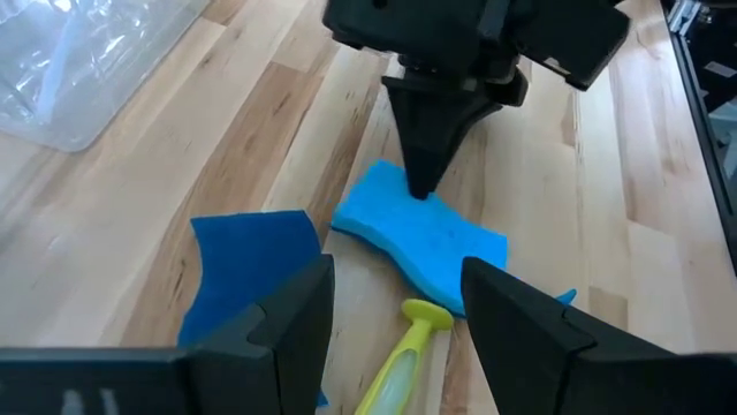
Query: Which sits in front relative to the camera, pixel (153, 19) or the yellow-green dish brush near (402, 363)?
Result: The yellow-green dish brush near (402, 363)
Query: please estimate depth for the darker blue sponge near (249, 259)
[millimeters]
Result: 209 millimetres
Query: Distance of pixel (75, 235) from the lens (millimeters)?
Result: 206 millimetres
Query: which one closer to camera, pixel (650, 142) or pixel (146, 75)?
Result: Pixel (146, 75)
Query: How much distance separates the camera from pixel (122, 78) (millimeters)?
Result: 244 millimetres
